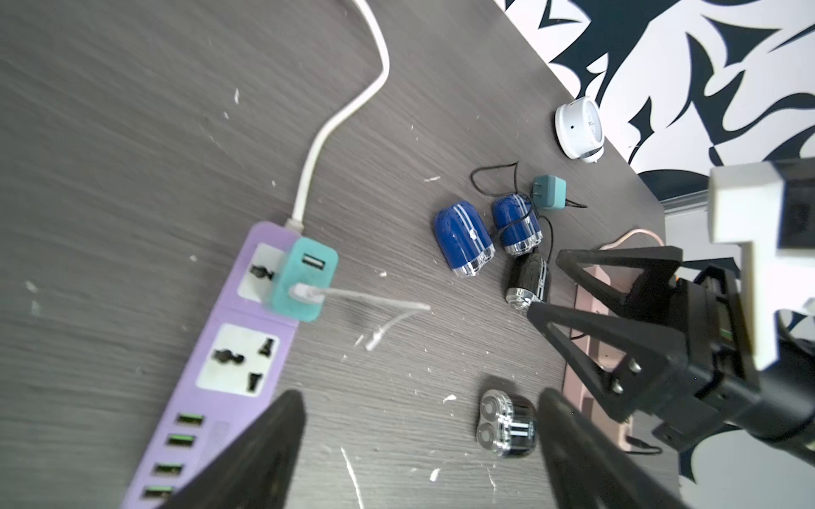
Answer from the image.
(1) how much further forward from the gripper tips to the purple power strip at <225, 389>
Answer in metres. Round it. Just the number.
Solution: 0.05
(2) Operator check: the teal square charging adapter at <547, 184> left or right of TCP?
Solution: right
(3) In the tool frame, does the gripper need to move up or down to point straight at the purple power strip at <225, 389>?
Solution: down
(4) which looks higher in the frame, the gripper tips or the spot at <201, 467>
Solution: the gripper tips
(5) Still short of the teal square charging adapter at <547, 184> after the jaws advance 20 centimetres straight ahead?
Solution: yes
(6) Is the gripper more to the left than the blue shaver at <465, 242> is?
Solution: yes
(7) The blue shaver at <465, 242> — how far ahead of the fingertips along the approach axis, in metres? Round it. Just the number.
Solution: 0.19
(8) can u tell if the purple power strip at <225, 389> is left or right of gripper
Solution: left
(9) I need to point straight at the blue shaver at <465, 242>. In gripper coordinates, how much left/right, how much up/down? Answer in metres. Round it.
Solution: right by 0.05, down by 0.04
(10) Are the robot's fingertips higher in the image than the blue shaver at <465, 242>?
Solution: no
